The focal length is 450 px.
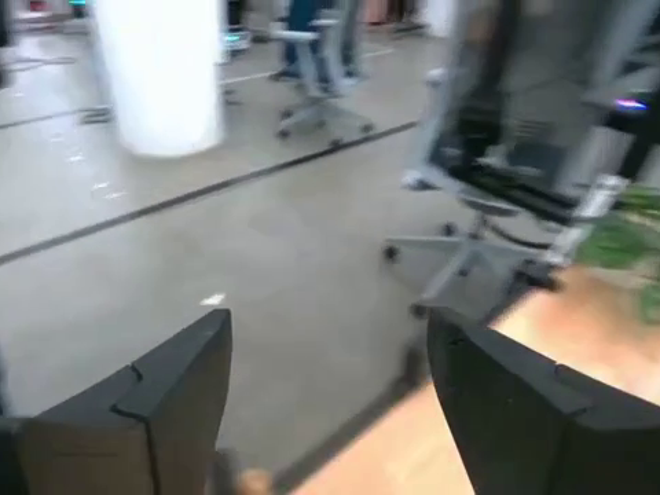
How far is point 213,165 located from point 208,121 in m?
0.324

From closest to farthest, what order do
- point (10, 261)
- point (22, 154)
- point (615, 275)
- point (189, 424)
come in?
point (189, 424) < point (615, 275) < point (10, 261) < point (22, 154)

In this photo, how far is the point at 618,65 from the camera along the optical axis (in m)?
1.219

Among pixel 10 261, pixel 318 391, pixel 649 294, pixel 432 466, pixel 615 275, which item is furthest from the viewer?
pixel 10 261

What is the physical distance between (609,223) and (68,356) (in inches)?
62.13

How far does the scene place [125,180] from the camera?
96.61 inches

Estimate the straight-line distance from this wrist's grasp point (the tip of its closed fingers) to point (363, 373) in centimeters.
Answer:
145.2

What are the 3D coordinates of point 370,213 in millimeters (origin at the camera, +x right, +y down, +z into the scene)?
(203, -174, 2337)

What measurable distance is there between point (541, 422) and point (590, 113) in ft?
4.893

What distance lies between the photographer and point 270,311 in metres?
1.710

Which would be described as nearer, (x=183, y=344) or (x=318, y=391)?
(x=183, y=344)

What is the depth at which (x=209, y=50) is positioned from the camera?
8.401ft

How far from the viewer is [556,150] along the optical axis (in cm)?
140.0

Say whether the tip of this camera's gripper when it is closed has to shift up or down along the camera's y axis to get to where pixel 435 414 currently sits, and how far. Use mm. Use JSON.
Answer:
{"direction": "down", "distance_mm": 150}

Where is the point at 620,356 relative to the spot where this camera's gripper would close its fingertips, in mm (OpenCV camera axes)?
(334, 107, 431)

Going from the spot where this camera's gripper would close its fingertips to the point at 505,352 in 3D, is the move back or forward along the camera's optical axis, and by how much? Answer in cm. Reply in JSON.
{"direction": "back", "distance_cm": 2.7}

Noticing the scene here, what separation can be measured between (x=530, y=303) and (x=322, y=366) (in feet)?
3.291

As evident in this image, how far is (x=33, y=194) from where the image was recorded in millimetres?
2280

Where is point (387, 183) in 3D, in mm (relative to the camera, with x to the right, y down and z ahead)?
(324, -372, 2633)

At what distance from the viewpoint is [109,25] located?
2267mm

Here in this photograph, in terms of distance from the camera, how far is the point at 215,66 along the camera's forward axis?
267.4 centimetres

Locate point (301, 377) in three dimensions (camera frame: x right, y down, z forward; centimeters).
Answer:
(-9.6, 42.9, 146.5)

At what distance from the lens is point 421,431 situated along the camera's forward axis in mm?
442

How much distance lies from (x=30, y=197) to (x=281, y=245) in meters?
1.417

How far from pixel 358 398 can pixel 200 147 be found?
6.618 ft

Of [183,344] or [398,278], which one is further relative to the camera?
[398,278]

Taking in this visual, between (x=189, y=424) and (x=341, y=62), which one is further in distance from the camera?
(x=341, y=62)
